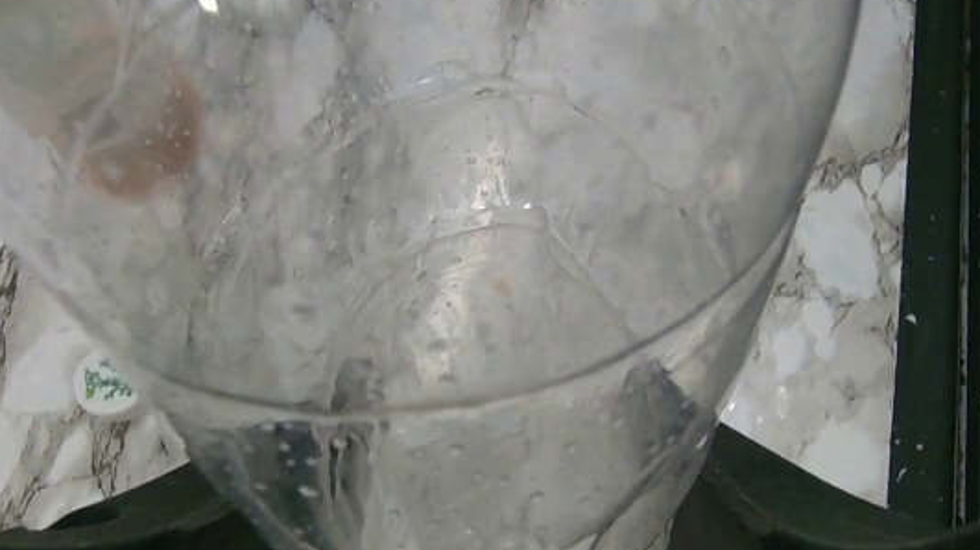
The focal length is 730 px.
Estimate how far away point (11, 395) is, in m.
0.285
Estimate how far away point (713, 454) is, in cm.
9.7
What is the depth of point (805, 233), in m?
0.331
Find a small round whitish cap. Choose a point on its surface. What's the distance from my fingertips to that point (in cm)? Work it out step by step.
Where the fingertips would meet: at (503, 382), depth ≈ 14.9 cm
Small round whitish cap: at (106, 394), depth ≈ 27.6 cm
Forward = object depth - fingertip depth = 27.6 - 14.9 = 12.7 cm
Right of the fingertips ≈ -15.9 cm
Down from the fingertips ≈ 2.1 cm
Total distance = √(forward² + right² + down²) = √(12.7² + (-15.9)² + 2.1²) = 20.5 cm
